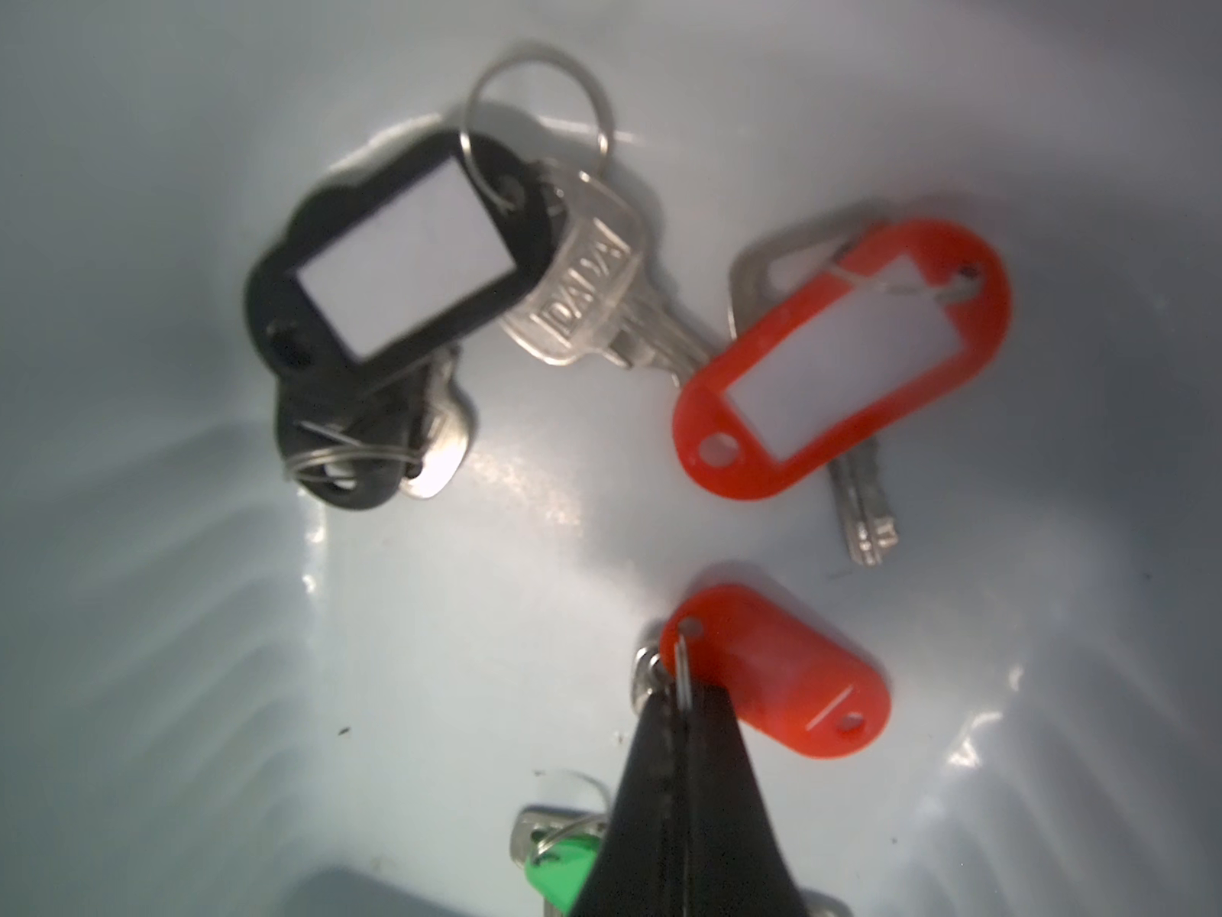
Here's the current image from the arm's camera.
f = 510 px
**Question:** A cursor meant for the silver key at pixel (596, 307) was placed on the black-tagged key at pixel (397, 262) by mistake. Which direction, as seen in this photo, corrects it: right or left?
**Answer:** Right

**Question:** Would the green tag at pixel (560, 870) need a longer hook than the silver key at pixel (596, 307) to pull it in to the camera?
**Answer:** Yes

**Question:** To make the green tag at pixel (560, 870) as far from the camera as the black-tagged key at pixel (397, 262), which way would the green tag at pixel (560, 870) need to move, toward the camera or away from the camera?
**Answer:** Toward the camera

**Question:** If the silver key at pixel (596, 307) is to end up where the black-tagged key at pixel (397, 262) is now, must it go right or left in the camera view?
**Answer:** Left

